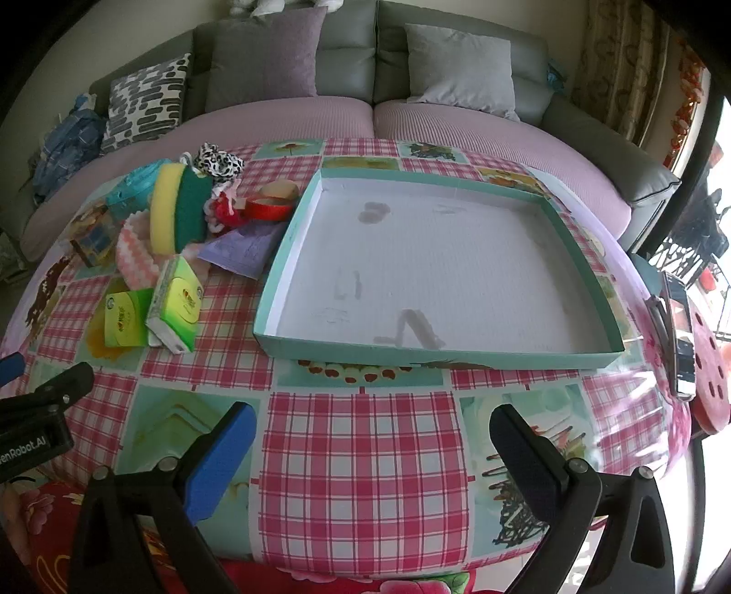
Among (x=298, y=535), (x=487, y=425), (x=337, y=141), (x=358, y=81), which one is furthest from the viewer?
(x=358, y=81)

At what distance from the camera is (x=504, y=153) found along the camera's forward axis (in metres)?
0.481

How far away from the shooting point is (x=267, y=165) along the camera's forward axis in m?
0.360

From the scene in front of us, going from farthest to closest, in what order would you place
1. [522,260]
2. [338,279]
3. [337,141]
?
[337,141] > [522,260] > [338,279]

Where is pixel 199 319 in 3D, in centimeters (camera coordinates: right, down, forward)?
(-14.3, -0.3, 20.4)

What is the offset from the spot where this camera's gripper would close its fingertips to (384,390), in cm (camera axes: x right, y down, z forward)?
(0.8, 0.8, 4.9)

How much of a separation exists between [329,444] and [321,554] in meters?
0.068

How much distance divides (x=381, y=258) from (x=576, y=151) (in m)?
0.986

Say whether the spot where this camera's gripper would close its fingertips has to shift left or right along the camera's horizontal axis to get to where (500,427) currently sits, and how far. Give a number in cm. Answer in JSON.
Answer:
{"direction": "right", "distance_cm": 4.7}

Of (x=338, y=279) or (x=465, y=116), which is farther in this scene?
(x=465, y=116)

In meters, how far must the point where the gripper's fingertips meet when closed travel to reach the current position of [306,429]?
0.057

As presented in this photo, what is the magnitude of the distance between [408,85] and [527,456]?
43.51 inches

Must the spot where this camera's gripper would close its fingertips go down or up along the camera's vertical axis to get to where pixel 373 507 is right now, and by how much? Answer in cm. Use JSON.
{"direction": "down", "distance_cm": 6.7}

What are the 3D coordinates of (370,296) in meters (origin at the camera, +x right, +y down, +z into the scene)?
(0.000, -0.020, 0.219)

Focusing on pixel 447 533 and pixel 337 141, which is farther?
pixel 337 141

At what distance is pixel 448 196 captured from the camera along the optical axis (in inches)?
12.00

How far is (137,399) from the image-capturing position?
15.5cm

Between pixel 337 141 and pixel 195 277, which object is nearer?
pixel 195 277

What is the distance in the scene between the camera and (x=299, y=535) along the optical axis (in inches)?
4.69

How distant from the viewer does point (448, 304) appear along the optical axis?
0.217 meters

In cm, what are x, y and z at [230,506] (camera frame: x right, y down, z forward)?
(-8.2, 10.8, 12.3)

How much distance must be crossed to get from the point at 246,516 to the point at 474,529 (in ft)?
0.435

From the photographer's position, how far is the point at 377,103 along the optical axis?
80.4 cm

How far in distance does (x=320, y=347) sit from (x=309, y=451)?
6.3 centimetres

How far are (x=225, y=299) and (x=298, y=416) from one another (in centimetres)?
12.3

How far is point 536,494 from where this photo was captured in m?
0.062

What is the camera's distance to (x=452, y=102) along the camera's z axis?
2.180 feet
